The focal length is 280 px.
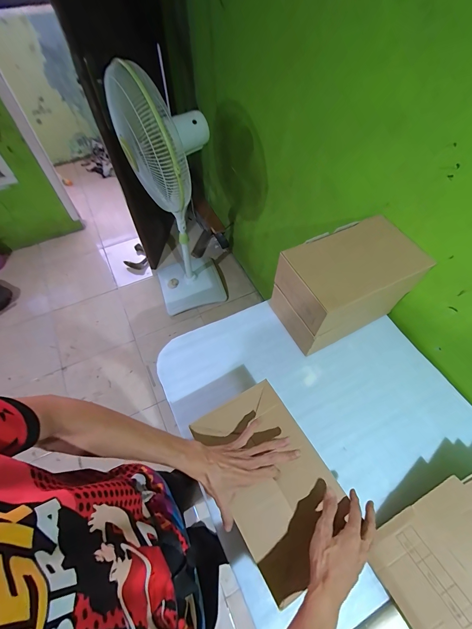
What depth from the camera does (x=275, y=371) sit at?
2.516 feet

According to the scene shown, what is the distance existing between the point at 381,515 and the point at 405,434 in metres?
0.20

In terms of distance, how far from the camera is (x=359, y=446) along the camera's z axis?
67.2cm

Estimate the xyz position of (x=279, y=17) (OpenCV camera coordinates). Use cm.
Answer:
(15.4, -104.4, 99.5)

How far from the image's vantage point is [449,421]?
0.71 metres

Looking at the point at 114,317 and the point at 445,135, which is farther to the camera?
the point at 114,317

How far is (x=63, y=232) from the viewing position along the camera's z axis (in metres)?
2.25

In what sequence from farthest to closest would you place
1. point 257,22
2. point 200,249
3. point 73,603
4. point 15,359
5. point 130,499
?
point 200,249, point 15,359, point 257,22, point 130,499, point 73,603

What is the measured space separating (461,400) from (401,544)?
0.39 m

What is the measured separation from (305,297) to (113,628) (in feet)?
1.94

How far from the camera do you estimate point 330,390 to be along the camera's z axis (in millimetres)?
740

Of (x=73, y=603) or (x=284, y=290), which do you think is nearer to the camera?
(x=73, y=603)

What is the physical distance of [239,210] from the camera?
68.66 inches

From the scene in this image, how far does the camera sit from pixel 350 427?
69.2 cm

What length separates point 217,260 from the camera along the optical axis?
2136mm

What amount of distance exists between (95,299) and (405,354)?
184.4cm

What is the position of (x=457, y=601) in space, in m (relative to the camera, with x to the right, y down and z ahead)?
(0.381, 0.495, 0.487)

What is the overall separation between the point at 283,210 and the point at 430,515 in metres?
1.20

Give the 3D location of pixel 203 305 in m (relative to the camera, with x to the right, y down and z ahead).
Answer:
(-0.211, -0.059, 1.856)

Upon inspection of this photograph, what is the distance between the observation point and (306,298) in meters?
0.67

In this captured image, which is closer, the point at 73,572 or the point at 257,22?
the point at 73,572

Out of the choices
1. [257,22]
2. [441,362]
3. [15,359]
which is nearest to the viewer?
[441,362]

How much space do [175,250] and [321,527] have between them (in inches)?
77.16
